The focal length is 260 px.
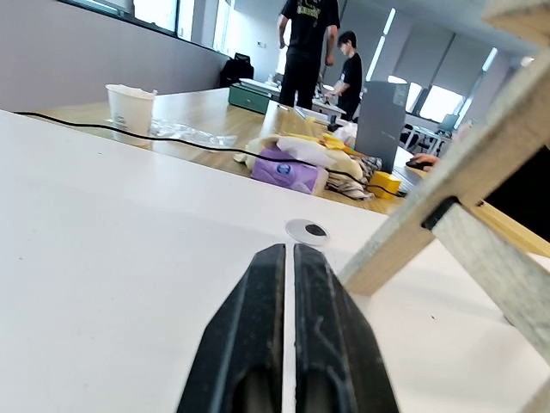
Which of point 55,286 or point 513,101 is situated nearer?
point 513,101

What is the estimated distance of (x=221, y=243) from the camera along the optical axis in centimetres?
25.8

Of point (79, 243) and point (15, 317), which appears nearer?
point (15, 317)

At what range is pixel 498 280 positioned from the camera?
131 mm

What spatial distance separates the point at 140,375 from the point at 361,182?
513 millimetres

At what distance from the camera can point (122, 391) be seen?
134 millimetres

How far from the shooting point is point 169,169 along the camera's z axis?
371 millimetres

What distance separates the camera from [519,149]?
14.0cm

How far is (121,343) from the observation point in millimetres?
155

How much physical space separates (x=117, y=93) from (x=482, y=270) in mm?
527

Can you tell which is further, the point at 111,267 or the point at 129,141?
the point at 129,141

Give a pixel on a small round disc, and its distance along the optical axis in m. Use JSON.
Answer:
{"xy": [307, 229], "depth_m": 0.331}

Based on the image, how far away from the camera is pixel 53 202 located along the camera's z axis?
244 mm

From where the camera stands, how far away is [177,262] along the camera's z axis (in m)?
0.221

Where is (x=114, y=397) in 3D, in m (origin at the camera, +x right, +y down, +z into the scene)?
(-0.085, 0.086, 0.131)

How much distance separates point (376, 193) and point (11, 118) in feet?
2.169

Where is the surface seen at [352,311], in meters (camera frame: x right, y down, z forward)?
(0.017, 0.021, 0.064)

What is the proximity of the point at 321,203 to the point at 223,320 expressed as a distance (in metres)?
0.369
